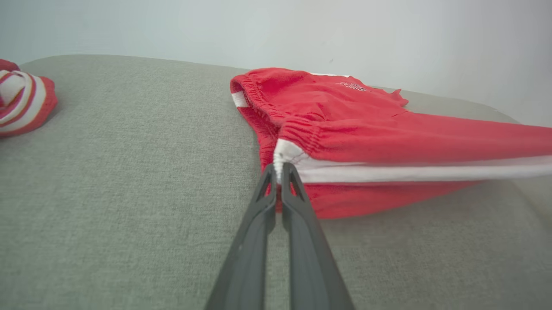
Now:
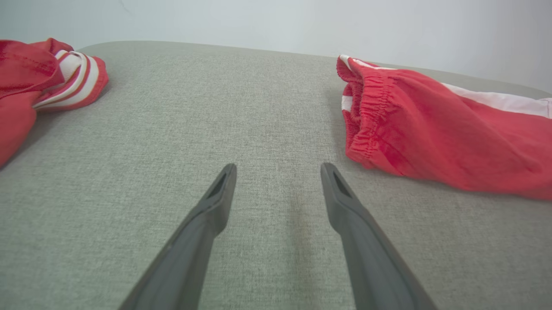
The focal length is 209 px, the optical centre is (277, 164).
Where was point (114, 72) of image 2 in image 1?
[65, 91]
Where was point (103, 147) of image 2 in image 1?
[47, 179]
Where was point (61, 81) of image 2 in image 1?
[1, 104]
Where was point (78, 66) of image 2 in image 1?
[22, 88]
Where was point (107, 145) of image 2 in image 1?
[51, 177]
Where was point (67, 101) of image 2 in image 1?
[8, 127]
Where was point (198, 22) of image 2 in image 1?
[163, 36]
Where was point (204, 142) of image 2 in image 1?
[161, 171]
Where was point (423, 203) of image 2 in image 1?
[379, 224]
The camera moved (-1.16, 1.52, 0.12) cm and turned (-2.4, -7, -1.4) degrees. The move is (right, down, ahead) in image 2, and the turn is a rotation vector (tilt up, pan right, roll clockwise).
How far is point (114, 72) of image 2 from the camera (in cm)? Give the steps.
Match in image 1: (65, 91)
Lens distortion: too large to triangulate
Depth ≈ 25.6 cm
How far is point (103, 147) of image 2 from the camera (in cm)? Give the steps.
Match in image 1: (47, 179)
Lens distortion: too large to triangulate
Depth ≈ 16.8 cm
